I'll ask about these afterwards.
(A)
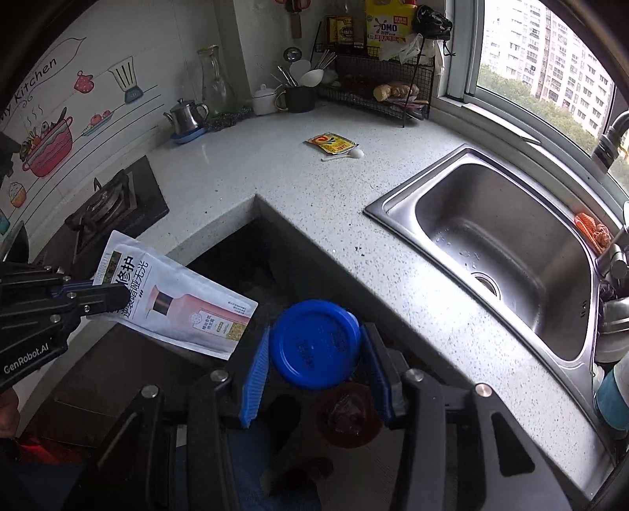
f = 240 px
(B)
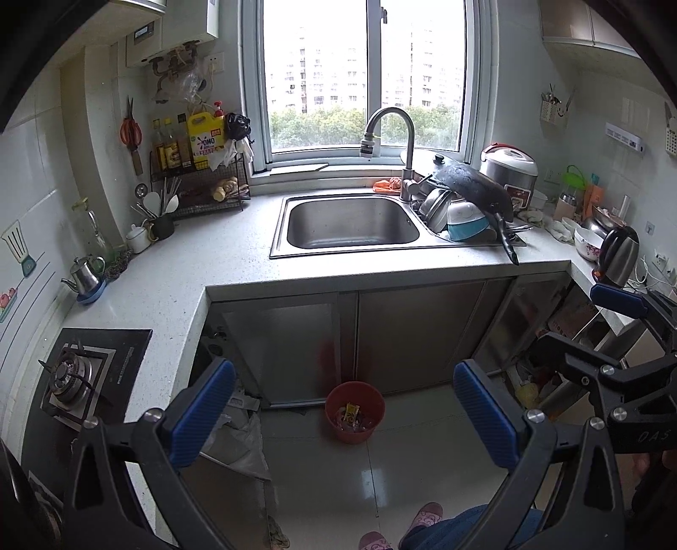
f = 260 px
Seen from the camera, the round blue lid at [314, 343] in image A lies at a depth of 0.103 m.
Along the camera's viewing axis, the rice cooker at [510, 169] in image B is 0.719 m out.
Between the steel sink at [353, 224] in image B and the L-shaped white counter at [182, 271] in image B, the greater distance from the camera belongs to the steel sink.
